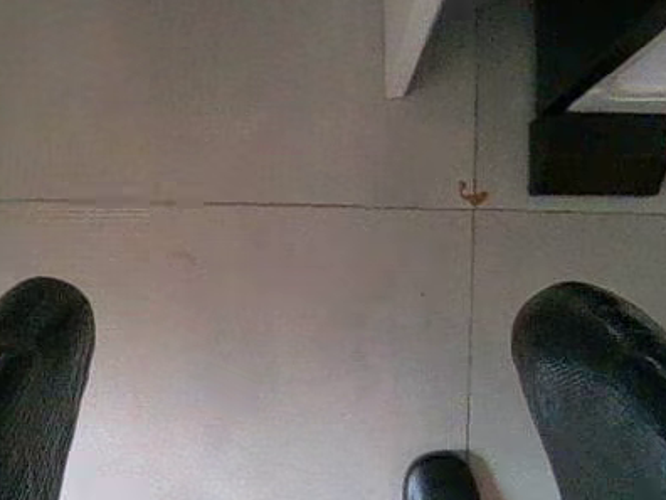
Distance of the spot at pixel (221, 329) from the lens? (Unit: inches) The depth is 25.6 in.
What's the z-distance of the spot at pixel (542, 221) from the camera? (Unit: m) Approximately 0.669 m.
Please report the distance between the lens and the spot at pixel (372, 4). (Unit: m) The spot at pixel (372, 4) sits about 0.678 m away.
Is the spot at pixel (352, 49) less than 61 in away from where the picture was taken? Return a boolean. True
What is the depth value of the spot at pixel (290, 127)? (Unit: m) 0.669 m, roughly.
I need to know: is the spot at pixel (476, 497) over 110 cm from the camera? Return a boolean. False
